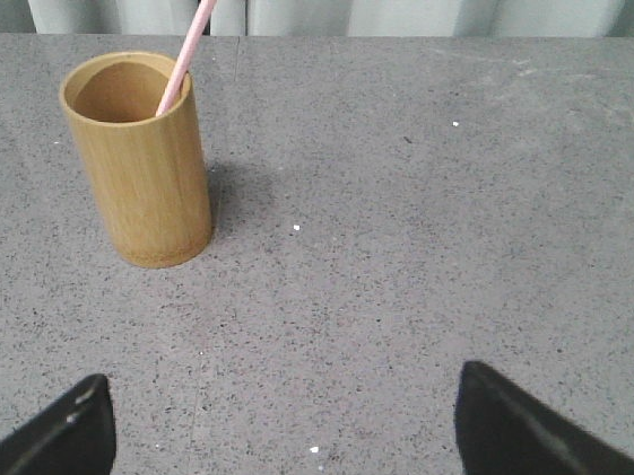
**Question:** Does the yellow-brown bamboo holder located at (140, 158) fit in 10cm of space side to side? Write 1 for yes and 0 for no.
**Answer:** 1

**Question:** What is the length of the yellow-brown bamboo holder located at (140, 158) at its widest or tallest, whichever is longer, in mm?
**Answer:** I'd guess 144mm.

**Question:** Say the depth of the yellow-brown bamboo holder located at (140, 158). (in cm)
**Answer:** Close to 33cm.

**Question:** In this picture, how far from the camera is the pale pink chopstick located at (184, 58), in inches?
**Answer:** I'd say 13in.

